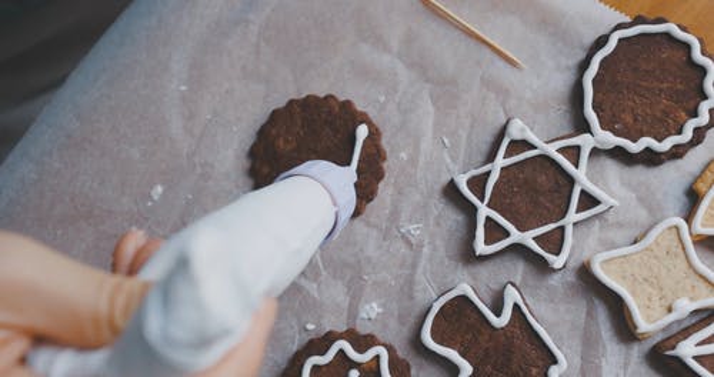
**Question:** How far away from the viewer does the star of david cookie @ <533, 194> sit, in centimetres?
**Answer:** Approximately 50 cm.

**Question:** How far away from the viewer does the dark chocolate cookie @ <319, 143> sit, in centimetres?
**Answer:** Approximately 51 cm.

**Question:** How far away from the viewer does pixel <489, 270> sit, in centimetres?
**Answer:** Approximately 50 cm.

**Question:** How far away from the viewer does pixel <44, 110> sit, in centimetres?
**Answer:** Approximately 51 cm.

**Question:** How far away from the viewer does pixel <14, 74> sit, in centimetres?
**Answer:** Approximately 50 cm.

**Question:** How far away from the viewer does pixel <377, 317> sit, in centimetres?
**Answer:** Approximately 50 cm.

